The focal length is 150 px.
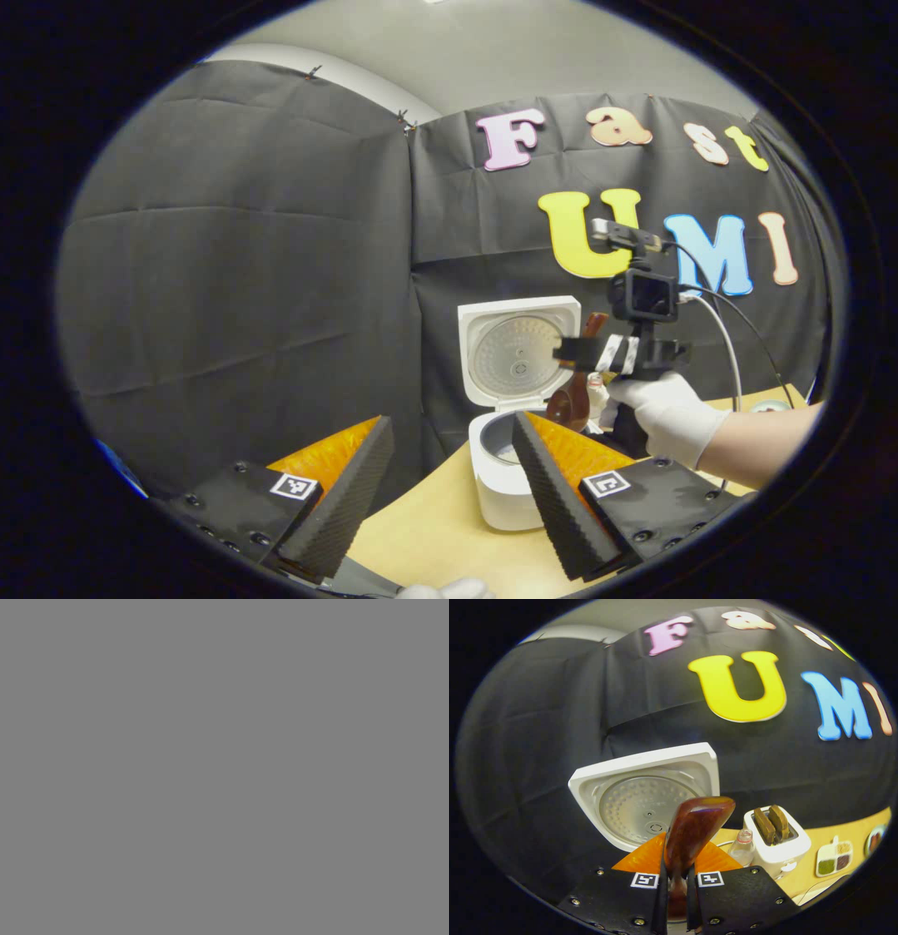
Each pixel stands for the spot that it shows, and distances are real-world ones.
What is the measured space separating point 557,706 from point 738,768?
871mm

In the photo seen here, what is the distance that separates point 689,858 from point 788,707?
1.735ft

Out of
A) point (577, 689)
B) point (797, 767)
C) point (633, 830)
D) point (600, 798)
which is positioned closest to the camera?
point (600, 798)

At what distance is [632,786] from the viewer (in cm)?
18.7

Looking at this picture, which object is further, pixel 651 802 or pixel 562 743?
pixel 562 743

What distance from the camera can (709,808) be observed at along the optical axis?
0.063 metres

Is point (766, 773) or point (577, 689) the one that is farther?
point (577, 689)

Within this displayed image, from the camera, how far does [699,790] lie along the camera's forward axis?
195 millimetres

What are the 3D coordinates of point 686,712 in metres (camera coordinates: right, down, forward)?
(0.046, -0.218, 0.494)

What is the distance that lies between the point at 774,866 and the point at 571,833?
891mm

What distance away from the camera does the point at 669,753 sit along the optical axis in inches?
7.18

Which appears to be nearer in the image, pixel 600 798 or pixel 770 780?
pixel 600 798

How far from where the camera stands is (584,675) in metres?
0.543

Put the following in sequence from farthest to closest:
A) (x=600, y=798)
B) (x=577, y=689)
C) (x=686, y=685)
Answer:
1. (x=577, y=689)
2. (x=686, y=685)
3. (x=600, y=798)

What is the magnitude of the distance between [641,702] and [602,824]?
540mm

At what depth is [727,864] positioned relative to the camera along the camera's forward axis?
0.075 meters

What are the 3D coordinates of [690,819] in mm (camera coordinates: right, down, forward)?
(7, 27, 63)

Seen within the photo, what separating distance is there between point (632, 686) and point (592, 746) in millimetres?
350

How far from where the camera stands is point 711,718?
465 mm

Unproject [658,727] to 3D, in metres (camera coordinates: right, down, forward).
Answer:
(-0.058, -0.170, 0.553)

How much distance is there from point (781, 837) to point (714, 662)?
1.980ft

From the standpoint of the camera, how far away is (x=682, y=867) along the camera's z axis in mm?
74

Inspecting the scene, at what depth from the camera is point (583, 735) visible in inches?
23.41
